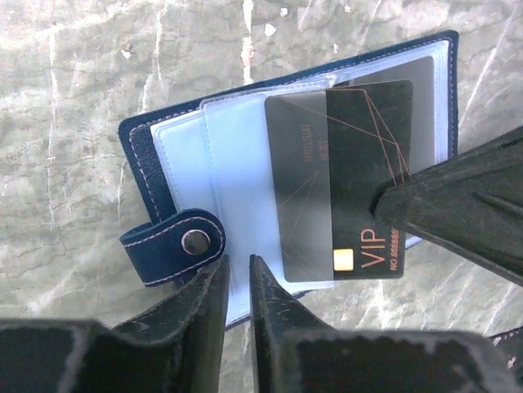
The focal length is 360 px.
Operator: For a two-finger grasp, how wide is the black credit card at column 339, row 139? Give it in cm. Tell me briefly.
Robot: 5.3 cm
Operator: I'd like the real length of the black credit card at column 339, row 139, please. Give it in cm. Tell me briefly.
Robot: Estimated 8.4 cm.
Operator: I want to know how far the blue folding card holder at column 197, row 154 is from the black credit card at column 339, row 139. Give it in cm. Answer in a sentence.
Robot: That's roughly 5.6 cm.
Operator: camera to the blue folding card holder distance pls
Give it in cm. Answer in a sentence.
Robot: That's 13.3 cm.
